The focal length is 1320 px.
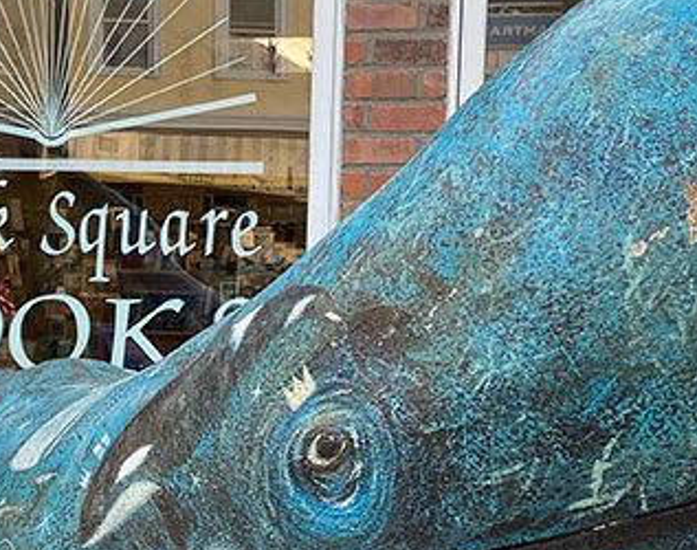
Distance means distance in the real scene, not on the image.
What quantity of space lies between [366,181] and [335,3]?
482 millimetres

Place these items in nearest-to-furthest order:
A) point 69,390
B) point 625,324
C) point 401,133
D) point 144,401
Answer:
point 625,324 → point 144,401 → point 69,390 → point 401,133

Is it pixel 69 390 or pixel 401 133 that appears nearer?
pixel 69 390

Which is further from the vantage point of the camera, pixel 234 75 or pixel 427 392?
pixel 234 75

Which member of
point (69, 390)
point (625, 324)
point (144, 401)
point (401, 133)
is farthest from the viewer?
point (401, 133)

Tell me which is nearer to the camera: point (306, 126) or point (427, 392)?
point (427, 392)

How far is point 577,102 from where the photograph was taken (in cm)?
98

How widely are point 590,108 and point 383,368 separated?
0.24 m

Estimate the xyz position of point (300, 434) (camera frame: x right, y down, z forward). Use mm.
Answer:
(-39, 130, 1066)

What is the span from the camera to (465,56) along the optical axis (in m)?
3.54

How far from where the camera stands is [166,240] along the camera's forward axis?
3.68 metres

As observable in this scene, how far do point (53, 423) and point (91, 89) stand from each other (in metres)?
2.49

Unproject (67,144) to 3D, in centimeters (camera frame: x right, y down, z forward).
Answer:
(-80, -37, 374)

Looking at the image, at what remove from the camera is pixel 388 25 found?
11.6ft

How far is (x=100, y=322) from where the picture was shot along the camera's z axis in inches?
145

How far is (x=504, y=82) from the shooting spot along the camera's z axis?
1057 mm

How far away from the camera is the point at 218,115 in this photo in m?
3.69

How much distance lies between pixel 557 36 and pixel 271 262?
2.62m

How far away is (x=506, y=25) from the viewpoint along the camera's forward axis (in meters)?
3.57

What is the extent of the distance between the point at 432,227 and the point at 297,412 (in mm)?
188

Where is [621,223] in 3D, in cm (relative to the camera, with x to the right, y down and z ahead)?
(18, -3, 93)

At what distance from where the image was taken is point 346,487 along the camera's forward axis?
3.41 ft

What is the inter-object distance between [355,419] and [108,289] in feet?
9.00
